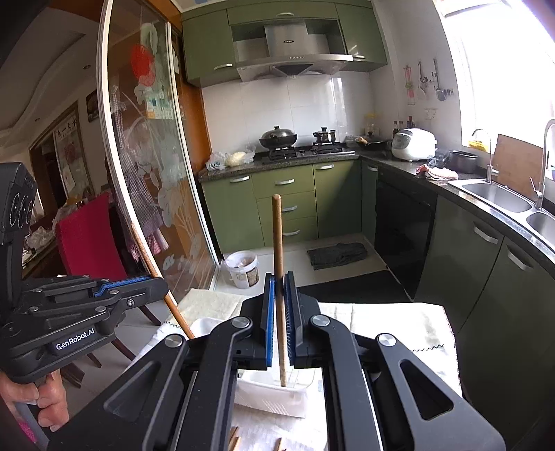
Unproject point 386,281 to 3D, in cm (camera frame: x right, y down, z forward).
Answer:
(76.7, 36.2, 131.1)

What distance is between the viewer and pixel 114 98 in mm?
570

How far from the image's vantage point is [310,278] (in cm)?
152.8

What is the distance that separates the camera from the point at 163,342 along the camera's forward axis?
63 mm

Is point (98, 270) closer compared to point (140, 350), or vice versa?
point (98, 270)

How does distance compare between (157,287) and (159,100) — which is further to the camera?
(159,100)

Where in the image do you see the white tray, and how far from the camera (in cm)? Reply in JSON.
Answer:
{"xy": [271, 399], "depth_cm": 16.7}

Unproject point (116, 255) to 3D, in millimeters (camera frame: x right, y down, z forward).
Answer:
(-908, 149, 966)

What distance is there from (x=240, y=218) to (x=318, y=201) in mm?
635

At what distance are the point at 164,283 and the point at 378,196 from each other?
4.703ft

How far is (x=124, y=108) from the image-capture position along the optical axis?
648 millimetres

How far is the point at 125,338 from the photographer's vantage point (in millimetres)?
1107

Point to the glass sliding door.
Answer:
[156, 173]

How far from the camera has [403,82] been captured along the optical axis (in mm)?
1257

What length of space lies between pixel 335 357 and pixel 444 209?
0.951 metres

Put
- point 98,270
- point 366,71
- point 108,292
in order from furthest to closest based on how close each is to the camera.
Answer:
point 366,71 → point 98,270 → point 108,292

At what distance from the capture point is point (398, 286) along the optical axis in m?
1.225

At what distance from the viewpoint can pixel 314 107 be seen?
1798 millimetres

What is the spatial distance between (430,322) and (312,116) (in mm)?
1987

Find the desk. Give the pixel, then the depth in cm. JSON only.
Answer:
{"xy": [399, 326], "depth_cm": 31.4}
